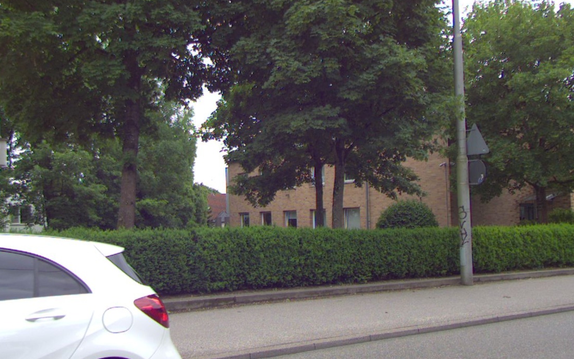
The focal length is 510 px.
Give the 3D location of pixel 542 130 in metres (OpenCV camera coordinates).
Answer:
(9.39, -1.72, 21.03)

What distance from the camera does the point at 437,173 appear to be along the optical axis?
1054 inches

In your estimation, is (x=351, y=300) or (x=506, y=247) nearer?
(x=351, y=300)

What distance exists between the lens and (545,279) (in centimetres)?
1469

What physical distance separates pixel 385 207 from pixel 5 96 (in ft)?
55.4

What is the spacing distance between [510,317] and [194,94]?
1199 centimetres

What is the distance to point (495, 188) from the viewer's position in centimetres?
2639

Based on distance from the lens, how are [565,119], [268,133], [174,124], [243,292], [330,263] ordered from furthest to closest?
[174,124]
[565,119]
[268,133]
[330,263]
[243,292]

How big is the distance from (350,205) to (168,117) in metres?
15.3

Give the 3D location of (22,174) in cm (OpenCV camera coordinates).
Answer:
(-1571, -36, 2873)

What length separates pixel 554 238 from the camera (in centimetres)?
1738

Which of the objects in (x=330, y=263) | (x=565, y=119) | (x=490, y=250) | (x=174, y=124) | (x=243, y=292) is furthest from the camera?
(x=174, y=124)

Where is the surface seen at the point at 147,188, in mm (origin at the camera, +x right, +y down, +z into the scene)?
(-10298, 616, 36747)

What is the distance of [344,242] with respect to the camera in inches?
467

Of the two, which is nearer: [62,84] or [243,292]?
[243,292]

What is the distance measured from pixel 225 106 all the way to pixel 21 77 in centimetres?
797

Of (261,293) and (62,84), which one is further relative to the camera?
(62,84)

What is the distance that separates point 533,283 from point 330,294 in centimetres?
586

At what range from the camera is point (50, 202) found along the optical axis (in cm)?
2592

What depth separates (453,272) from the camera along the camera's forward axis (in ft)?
47.7

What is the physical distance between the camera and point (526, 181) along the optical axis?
24.6 m

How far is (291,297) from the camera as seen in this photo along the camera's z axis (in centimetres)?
1025

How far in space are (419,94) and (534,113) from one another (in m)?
9.94
